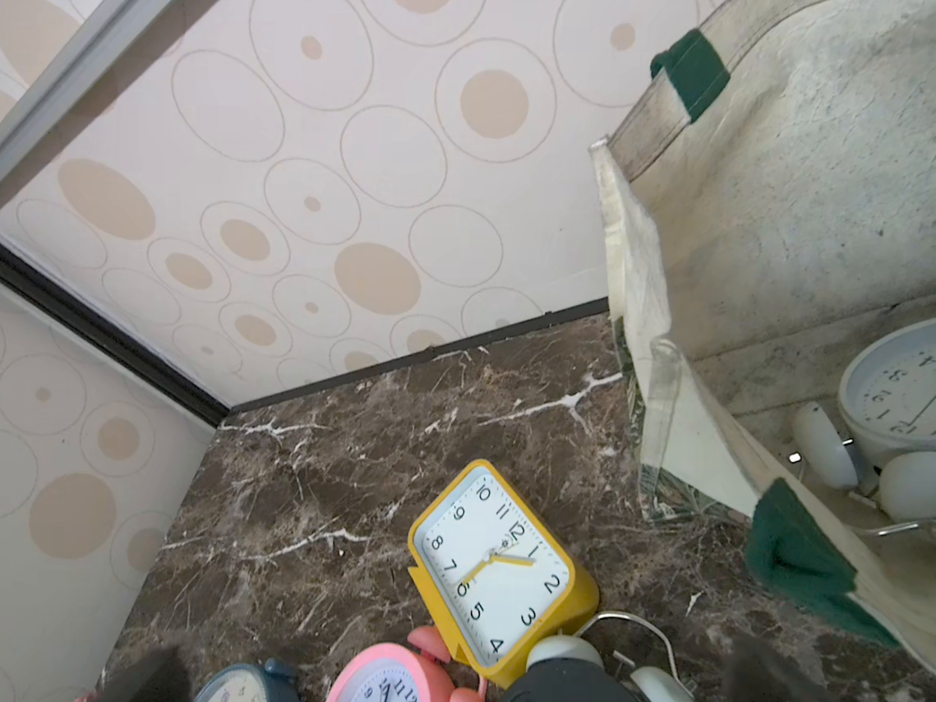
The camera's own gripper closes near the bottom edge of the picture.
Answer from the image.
1. In the wrist camera image, what side-to-side and up-down translation aligns the tool tip with the off-white canvas bag near (906, 151)?
a) right by 11.0 inches, then down by 1.6 inches b) right by 11.0 inches, then up by 1.6 inches c) left by 11.0 inches, then down by 1.6 inches d) left by 11.0 inches, then up by 1.6 inches
b
2. How far in front of the tool tip does the off-white canvas bag near (906, 151) sit along the gripper's pointing direction, ignoring sideways offset?
a) 6.2 inches b) 11.9 inches c) 44.4 inches d) 23.0 inches
b
